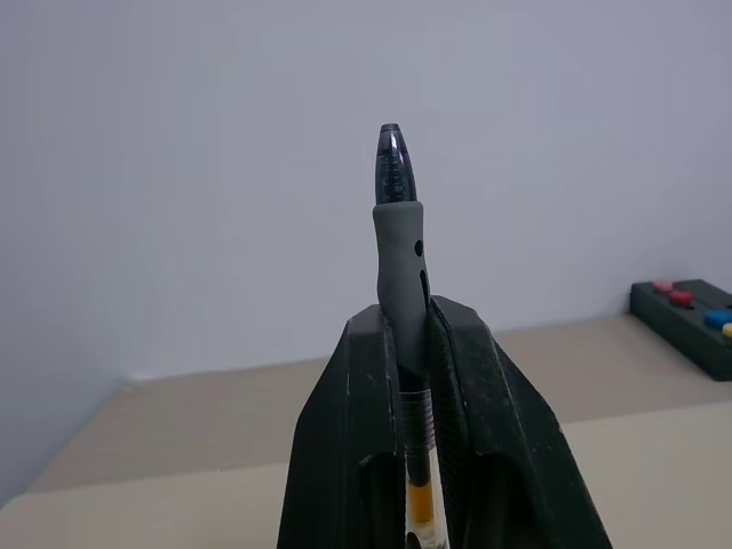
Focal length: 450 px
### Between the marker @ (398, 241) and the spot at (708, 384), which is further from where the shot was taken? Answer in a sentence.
Between the marker @ (398, 241) and the spot at (708, 384), the one that lies farther from the camera is the spot at (708, 384).

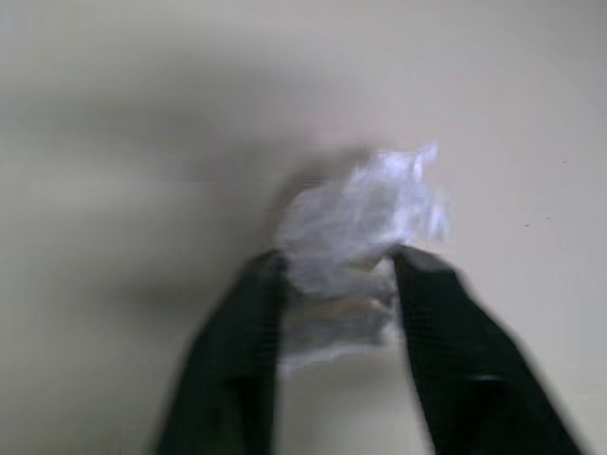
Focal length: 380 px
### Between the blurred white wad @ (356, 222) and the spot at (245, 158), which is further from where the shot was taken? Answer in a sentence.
Between the blurred white wad @ (356, 222) and the spot at (245, 158), the one that lies farther from the camera is the spot at (245, 158).

